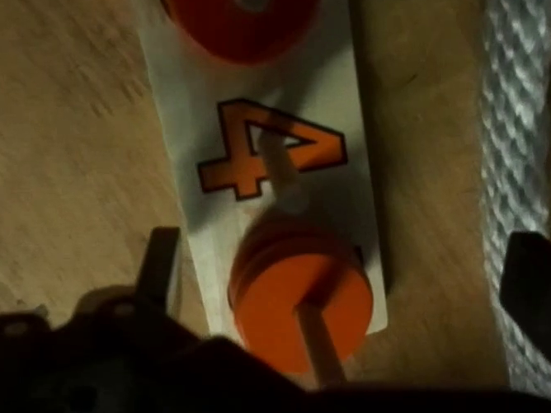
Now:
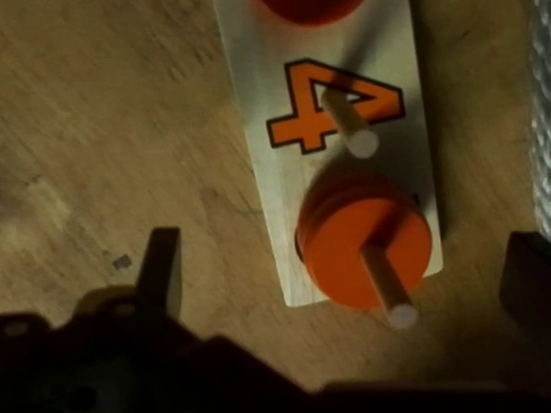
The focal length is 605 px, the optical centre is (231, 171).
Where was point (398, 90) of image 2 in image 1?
[340, 135]
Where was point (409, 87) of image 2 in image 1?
[352, 132]
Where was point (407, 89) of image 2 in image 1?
[349, 134]
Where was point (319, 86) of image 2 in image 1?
[255, 128]
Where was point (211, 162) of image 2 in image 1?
[138, 206]
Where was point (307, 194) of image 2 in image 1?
[241, 243]
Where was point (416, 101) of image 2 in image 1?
[359, 147]
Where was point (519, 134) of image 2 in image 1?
[468, 184]
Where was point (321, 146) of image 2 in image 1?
[256, 192]
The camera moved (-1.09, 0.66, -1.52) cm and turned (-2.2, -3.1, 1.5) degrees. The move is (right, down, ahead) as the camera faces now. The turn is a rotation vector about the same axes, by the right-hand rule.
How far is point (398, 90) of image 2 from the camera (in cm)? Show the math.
In image 1: (340, 135)
Lens distortion: small
Without the rotation = (340, 135) rotated by (2.2, 3.1, -1.5) degrees = (373, 108)
Shift in x = 373 - 398 = -25 px
Pixels from centre = 373 - 231 = 142 px
Depth = (focal length · move right - pixels from centre · move ahead) / shift = (605 · (-1.09) - 142 · (-1.52)) / (-25) = (-659.45 - (-215.84)) / (-25) = -443.61 / (-25) = 17.7 cm
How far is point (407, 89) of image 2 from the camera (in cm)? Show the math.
In image 1: (349, 134)
Lens distortion: small
Without the rotation = (349, 134) rotated by (2.2, 3.1, -1.5) degrees = (382, 106)
Shift in x = 382 - 407 = -25 px
Pixels from centre = 382 - 231 = 151 px
Depth = (focal length · move right - pixels from centre · move ahead) / shift = (605 · (-1.09) - 151 · (-1.52)) / (-25) = (-659.45 - (-229.52)) / (-25) = -429.93 / (-25) = 17.2 cm
